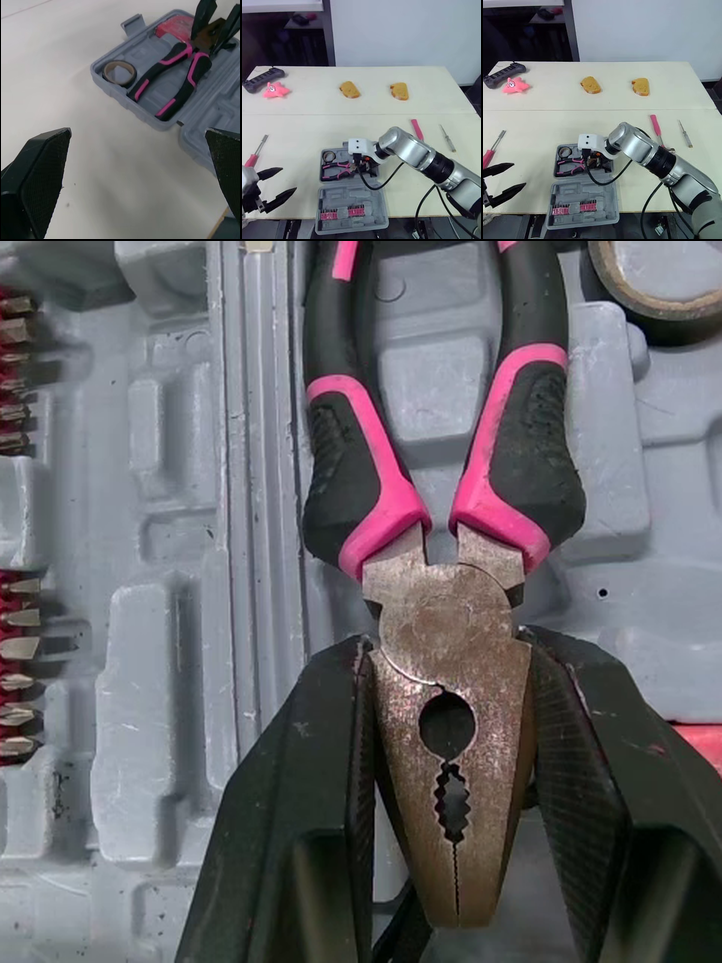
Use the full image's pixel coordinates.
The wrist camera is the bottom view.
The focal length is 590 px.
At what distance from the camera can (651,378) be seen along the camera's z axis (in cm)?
12.6

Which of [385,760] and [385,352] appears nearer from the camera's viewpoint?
[385,760]

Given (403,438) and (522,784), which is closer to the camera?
(522,784)

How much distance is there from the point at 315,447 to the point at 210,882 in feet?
0.276

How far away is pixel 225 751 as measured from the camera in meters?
0.131

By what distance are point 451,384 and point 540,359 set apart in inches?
1.15

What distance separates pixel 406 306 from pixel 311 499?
0.219 ft

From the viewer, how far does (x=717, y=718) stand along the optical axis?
111mm

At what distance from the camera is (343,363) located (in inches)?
4.73

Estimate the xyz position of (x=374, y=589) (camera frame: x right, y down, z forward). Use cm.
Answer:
(0.2, -0.2, 9.7)

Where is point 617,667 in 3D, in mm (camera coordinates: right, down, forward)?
(34, 9, 76)

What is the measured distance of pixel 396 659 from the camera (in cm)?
9.0

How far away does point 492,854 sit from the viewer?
0.083m

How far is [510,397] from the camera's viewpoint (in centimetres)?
10.8

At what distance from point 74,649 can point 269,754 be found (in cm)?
10.5

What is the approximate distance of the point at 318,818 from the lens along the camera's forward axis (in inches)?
2.34

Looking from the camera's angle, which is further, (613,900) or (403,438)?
(403,438)
